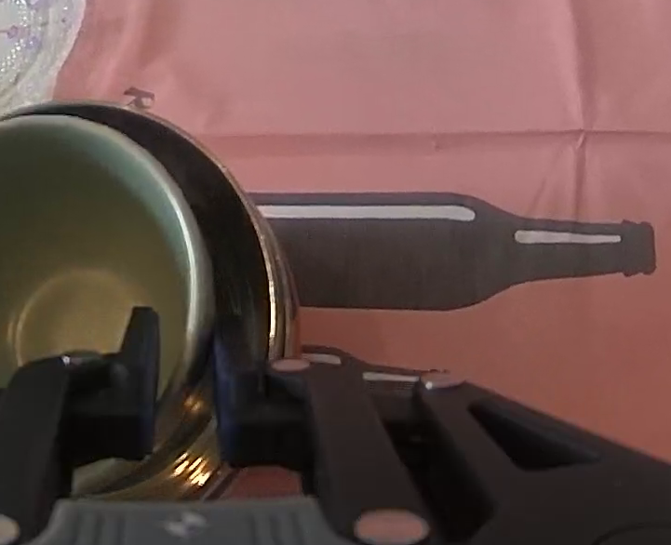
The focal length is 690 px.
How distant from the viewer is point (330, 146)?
0.28 meters

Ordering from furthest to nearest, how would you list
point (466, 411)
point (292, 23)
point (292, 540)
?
point (292, 23)
point (466, 411)
point (292, 540)

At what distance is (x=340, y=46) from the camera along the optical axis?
28.5 centimetres

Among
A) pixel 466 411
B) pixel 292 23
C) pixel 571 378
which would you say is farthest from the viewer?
pixel 292 23

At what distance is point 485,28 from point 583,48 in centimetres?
4.3

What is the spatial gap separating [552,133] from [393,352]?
104mm

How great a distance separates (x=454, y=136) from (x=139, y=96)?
0.458 ft

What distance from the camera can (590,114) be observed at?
0.855 ft

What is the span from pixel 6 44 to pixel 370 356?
0.784ft

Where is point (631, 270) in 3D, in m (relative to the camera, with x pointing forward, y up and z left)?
(0.245, -0.003, -0.111)

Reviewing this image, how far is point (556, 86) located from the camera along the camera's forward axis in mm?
266

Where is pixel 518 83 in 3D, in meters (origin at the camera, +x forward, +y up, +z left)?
(0.268, 0.073, -0.076)

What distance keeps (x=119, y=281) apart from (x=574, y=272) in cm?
16.3

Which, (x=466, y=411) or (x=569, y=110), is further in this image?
(x=569, y=110)

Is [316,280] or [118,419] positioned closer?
[118,419]

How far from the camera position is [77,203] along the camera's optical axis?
0.17 meters

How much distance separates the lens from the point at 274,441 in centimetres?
9.4

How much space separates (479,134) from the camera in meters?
0.27

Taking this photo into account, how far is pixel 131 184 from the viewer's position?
0.15 metres

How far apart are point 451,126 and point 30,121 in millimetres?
168

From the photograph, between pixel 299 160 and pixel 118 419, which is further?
pixel 299 160

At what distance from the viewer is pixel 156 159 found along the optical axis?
14.7 centimetres

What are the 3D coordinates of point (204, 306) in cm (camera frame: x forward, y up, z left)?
(13.4, -0.7, 2.5)
